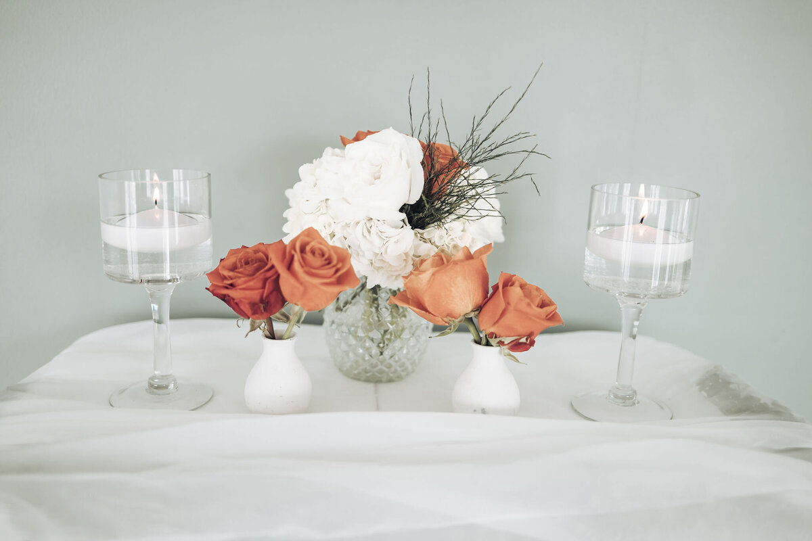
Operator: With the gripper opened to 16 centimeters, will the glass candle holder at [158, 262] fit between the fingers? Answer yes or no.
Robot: yes
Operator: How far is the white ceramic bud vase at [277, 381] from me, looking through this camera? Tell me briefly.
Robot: Close to 60.8 centimeters.
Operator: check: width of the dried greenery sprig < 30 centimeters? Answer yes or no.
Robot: yes
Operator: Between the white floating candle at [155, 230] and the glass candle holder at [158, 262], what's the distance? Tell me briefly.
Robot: Looks like 2.5 centimeters.
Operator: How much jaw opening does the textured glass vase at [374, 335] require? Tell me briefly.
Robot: Best guess: 8.8 centimeters.
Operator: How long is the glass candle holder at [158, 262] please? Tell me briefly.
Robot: Looks like 18.2 centimeters.
